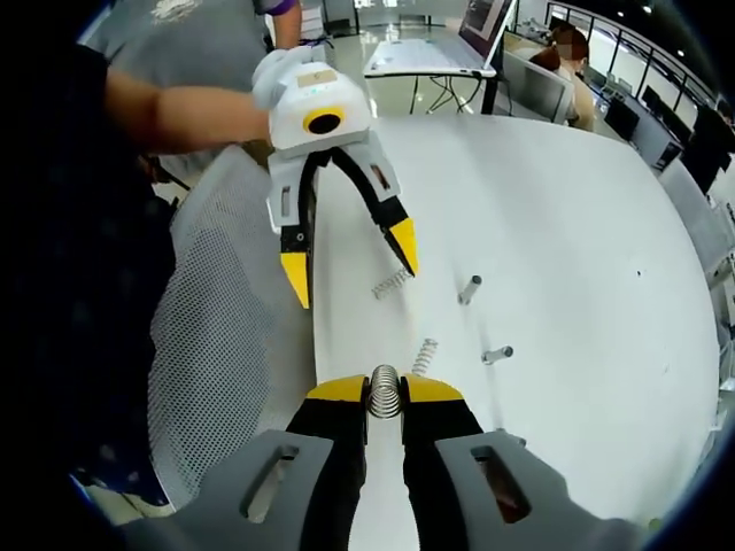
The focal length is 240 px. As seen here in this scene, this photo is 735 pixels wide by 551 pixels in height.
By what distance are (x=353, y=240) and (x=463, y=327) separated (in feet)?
0.615

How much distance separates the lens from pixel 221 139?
0.737 feet

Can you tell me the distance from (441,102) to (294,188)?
85.4 cm

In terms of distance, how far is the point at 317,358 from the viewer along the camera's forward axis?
0.268 m

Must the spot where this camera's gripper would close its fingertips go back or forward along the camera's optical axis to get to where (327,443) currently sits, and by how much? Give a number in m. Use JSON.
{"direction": "back", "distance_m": 0.069}

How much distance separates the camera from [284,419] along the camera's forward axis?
0.221 m

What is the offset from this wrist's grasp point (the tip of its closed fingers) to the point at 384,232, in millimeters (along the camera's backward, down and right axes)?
(-78, -94, 2)

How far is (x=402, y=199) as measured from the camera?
1.206 feet

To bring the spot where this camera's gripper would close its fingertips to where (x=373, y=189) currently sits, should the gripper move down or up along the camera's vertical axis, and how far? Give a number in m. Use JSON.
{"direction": "up", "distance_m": 0.129}

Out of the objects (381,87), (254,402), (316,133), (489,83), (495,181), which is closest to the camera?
(316,133)

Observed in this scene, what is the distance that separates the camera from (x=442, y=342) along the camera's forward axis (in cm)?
26.4

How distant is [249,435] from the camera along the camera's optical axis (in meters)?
0.176

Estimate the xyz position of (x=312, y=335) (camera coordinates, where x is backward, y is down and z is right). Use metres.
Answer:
(-0.312, 0.088, -0.086)

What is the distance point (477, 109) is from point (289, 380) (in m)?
0.948

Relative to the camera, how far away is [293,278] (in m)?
0.187

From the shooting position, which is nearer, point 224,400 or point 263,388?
point 224,400

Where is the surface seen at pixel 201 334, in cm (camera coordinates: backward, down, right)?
(-17.9, 6.0, -16.4)

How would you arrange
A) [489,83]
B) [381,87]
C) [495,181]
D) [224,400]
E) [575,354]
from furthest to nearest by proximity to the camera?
[381,87]
[489,83]
[495,181]
[575,354]
[224,400]

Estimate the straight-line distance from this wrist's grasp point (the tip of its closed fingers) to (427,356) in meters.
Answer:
0.147

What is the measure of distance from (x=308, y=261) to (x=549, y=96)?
1.112 metres

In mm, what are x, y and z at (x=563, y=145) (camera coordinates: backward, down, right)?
(-439, -334, 496)

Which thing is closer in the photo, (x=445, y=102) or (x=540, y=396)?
(x=540, y=396)

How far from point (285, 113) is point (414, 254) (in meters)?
0.149

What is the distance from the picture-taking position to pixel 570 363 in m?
0.227

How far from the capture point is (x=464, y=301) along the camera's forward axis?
0.273m

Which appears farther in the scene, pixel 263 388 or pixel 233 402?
pixel 263 388

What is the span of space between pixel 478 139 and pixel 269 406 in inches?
23.28
